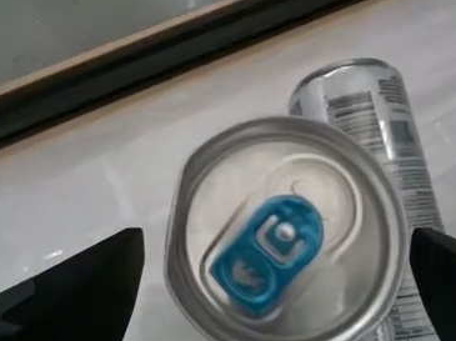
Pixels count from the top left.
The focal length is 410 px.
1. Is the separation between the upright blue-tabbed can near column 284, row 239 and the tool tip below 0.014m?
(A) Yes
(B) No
B
